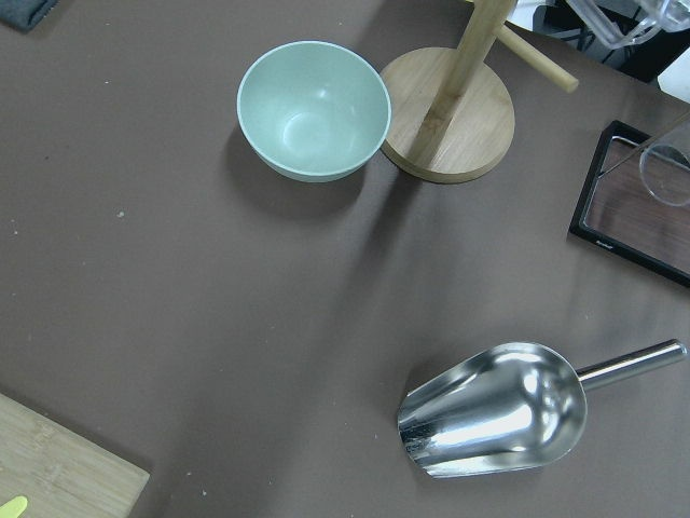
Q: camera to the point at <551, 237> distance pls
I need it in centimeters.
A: ~48.3 centimeters
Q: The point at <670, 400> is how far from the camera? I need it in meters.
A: ~0.451 meters
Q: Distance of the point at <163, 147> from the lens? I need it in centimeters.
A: ~46.9 centimeters
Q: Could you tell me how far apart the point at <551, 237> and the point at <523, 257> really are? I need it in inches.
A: ~1.4 inches
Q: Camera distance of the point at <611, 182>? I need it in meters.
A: ~0.500 meters
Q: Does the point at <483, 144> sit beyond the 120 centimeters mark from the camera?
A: no
